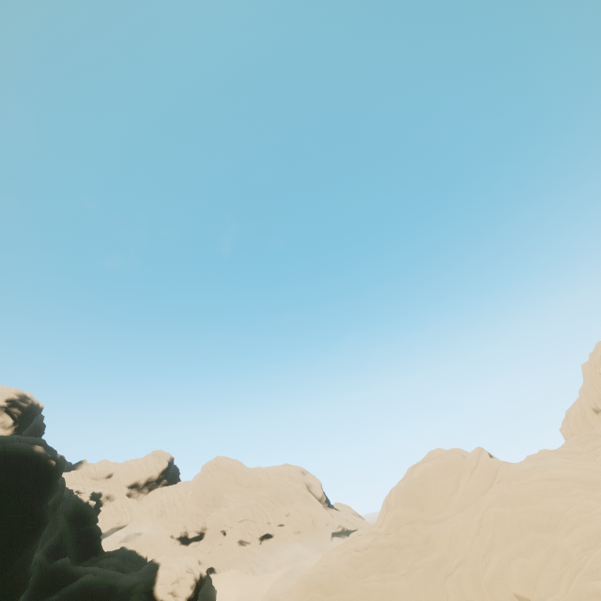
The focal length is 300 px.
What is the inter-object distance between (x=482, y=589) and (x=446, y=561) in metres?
2.94

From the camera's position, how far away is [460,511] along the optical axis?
689 inches

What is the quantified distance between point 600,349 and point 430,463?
18.6 m

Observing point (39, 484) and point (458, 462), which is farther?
point (39, 484)

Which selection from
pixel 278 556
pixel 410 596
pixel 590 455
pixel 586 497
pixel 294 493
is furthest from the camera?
pixel 294 493

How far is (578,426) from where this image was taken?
28516 millimetres

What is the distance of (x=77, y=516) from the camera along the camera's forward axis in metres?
43.2

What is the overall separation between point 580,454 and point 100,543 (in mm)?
60656

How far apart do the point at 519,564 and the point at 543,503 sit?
9.03 feet

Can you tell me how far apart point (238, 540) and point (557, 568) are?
2722 inches

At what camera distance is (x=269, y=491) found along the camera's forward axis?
72438 millimetres

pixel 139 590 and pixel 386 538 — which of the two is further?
pixel 139 590

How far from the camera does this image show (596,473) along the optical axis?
602 inches

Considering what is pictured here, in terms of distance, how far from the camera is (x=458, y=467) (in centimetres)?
1992

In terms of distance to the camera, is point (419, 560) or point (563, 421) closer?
point (419, 560)

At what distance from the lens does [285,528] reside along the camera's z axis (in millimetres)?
63406

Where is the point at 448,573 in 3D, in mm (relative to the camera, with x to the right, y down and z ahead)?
(7087, 13071, 14398)

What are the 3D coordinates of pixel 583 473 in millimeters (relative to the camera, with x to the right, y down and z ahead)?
(13176, 8063, 13984)

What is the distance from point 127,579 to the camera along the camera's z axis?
3175cm

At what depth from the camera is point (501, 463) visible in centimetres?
1712

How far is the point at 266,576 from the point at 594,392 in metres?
59.4

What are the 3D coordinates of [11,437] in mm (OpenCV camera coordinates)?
(-32822, 15530, 34156)

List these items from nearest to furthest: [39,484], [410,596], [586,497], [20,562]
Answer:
[586,497], [410,596], [20,562], [39,484]
